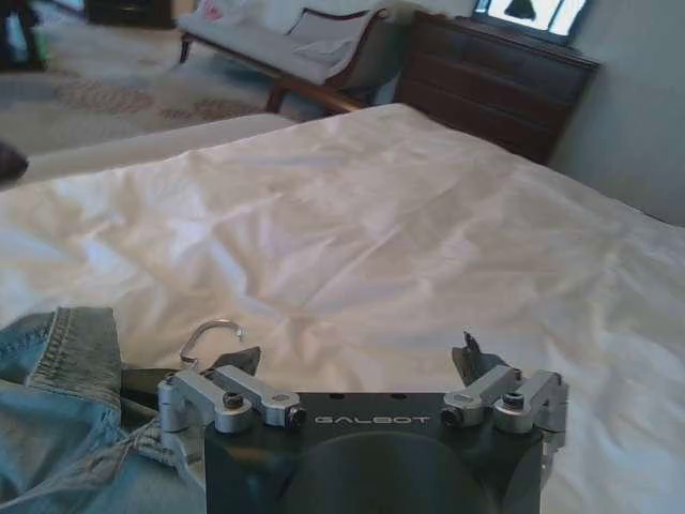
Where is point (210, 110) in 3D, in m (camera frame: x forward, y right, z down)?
(2.827, -0.862, -1.007)

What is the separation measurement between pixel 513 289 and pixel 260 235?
422 millimetres

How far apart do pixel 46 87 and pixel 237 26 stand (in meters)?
1.558

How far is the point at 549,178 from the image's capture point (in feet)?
4.072

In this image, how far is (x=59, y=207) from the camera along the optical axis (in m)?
0.594

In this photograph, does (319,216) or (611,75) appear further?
(611,75)

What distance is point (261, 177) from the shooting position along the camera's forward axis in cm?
81.5

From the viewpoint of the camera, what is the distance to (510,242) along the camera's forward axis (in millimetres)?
853

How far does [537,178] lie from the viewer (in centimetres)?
121.7

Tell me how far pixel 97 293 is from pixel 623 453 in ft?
2.103

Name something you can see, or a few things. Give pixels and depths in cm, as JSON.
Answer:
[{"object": "collar", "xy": [64, 354], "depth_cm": 33.3}, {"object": "hook", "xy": [193, 345], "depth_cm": 47.4}]

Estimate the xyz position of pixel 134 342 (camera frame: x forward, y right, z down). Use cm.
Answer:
(45.9, -22.4, 9.2)

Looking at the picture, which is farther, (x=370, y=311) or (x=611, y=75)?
(x=611, y=75)

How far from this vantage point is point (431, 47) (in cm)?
270.8

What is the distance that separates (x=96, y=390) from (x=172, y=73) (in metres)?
3.525

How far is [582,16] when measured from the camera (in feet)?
8.554

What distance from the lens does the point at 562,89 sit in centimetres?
242.1

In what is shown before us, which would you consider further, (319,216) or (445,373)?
(319,216)
